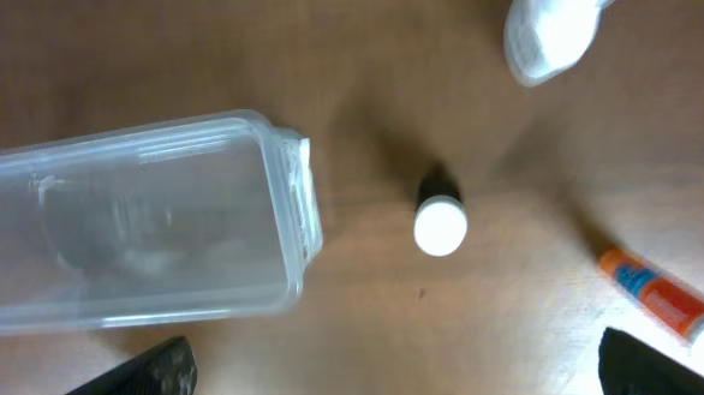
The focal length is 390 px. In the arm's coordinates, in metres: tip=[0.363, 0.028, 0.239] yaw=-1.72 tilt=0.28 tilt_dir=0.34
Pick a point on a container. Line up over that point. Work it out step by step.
Container: pixel (161, 232)
Spot straight below the gripper: (413, 232)
Offset right in the image ≈ -0.253 m
Offset up in the image ≈ -0.034 m
Image right, in the arm's axes = (cos(yaw), sin(yaw)) = (cos(-1.72), sin(-1.72)) = (-0.149, -0.989)
Image up, in the arm's axes = (-sin(yaw), cos(yaw)) = (0.989, -0.149)
Move = offset right × image right + offset up × image up = -0.253 × (-0.149, -0.989) + (-0.034) × (0.989, -0.149) = (0.004, 0.255) m
Goal = tip + move = (0.363, 0.028) + (0.004, 0.255) = (0.367, 0.283) m
Distance to move = √(0.004² + 0.255²) = 0.255 m
Lined up before moving (within 0.02 m)? 0.255 ≥ 0.02, so no
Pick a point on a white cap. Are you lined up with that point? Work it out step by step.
White cap: pixel (441, 217)
Spot straight below the gripper: (413, 232)
Offset right in the image ≈ 0.016 m
Offset up in the image ≈ 0.009 m
Image right, in the arm's axes = (cos(yaw), sin(yaw)) = (cos(-1.72), sin(-1.72)) = (-0.149, -0.989)
Image up, in the arm's axes = (-sin(yaw), cos(yaw)) = (0.989, -0.149)
Move = offset right × image right + offset up × image up = 0.016 × (-0.149, -0.989) + 0.009 × (0.989, -0.149) = (0.007, -0.017) m
Goal = tip + move = (0.363, 0.028) + (0.007, -0.017) = (0.370, 0.011) m
Distance to move = √(0.007² + (-0.017)²) = 0.018 m
Lined up (within 0.02 m)? 0.018 < 0.02, so yes
